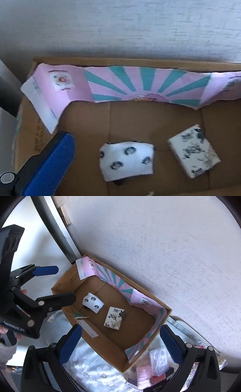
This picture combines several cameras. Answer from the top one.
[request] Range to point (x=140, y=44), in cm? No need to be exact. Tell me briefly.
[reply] 26cm, roughly.
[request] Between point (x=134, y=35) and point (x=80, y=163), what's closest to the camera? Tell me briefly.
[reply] It's point (x=134, y=35).
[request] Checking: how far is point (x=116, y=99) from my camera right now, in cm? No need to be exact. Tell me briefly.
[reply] Maybe 33cm.
